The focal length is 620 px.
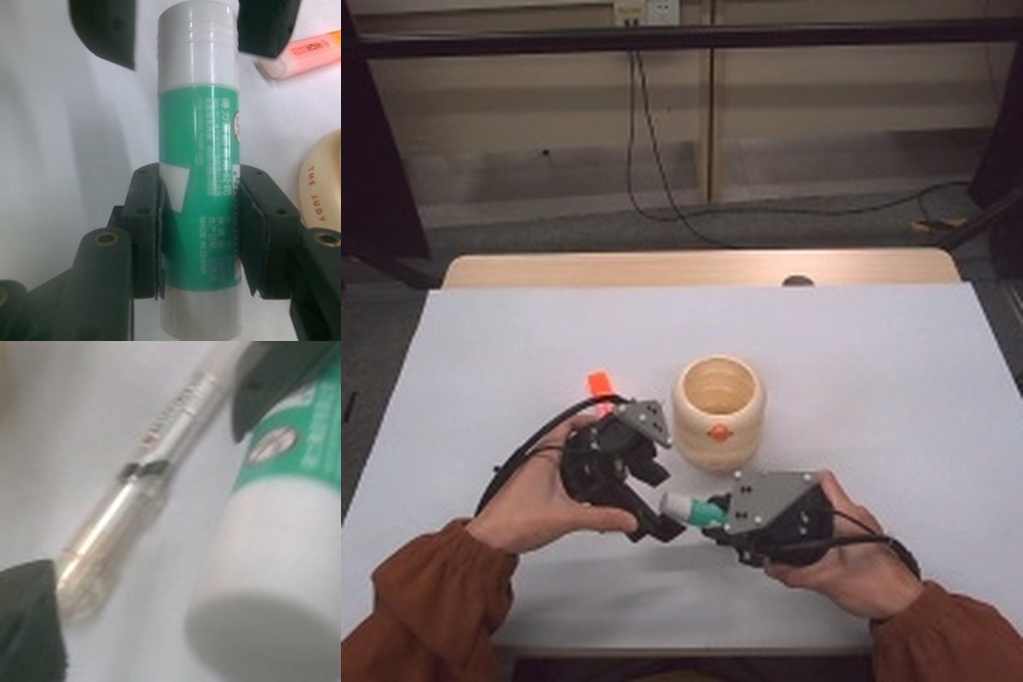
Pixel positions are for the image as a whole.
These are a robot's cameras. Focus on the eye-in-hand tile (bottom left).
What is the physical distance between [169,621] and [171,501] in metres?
0.04

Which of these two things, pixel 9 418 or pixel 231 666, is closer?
pixel 231 666

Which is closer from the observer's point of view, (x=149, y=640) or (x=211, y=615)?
(x=211, y=615)

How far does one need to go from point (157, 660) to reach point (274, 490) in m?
0.08

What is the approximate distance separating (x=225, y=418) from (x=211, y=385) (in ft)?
0.04

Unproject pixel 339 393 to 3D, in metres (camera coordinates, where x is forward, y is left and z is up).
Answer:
(0.122, -0.033, 0.023)

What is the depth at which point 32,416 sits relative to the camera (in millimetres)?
188

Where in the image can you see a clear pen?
[149, 470]

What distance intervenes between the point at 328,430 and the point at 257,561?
32 mm

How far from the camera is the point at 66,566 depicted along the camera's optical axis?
17.2cm

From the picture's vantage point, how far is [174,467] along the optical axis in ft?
0.62

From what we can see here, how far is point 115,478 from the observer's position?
0.18 metres

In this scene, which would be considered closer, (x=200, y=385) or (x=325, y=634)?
(x=325, y=634)

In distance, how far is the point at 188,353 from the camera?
8.00 inches

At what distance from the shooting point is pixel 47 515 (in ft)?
0.58

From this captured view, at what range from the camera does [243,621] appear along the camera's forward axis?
9.8 cm

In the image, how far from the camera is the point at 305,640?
0.316ft

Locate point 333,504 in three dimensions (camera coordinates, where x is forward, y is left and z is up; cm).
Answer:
(10.5, -2.8, 0.1)
